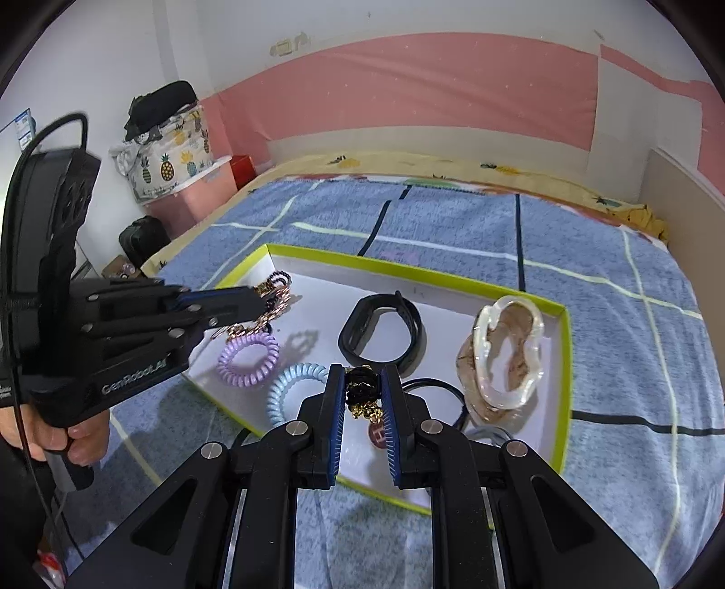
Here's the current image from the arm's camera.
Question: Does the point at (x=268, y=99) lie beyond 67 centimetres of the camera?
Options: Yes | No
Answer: Yes

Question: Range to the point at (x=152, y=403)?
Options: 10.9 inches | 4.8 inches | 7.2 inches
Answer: 7.2 inches

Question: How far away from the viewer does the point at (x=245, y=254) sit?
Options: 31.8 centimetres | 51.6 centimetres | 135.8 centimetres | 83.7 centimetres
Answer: 31.8 centimetres

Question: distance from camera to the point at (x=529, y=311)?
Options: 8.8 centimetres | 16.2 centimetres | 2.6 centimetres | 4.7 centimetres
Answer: 16.2 centimetres

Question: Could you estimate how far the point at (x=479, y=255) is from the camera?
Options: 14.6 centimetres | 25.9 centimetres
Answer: 25.9 centimetres

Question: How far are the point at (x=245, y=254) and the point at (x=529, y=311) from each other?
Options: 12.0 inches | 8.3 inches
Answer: 12.0 inches

